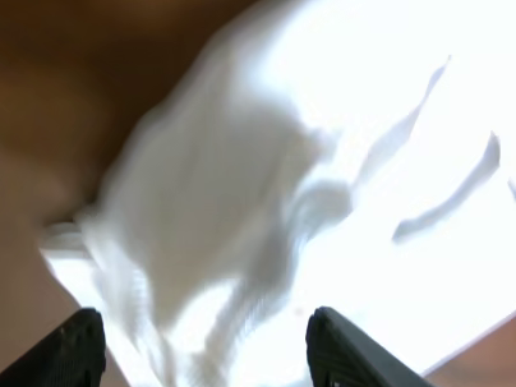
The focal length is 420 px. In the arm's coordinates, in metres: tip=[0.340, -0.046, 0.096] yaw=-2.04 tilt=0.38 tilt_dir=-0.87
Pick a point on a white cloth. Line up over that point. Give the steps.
White cloth: at (299, 150)
Where the gripper would land: (174, 236)
Gap right in the picture ≈ 0.056 m
Gap up in the picture ≈ 0.038 m
Picture right, in the arm's axes = (cos(yaw), sin(yaw)) = (cos(-2.04), sin(-2.04)) = (-0.452, -0.892)
Picture up, in the arm's axes = (-sin(yaw), cos(yaw)) = (0.892, -0.452)
Move = gap right * picture right + gap up * picture up = 0.056 * (-0.452, -0.892) + 0.038 * (0.892, -0.452) = (0.009, -0.067) m
Target = tip + move = (0.340, -0.046) + (0.009, -0.067) = (0.349, -0.113) m
Length of the move = sqrt(0.009^2 + (-0.067)^2) = 0.068 m
Lined up before moving (within 0.02 m)? 0.068 >= 0.02, so no
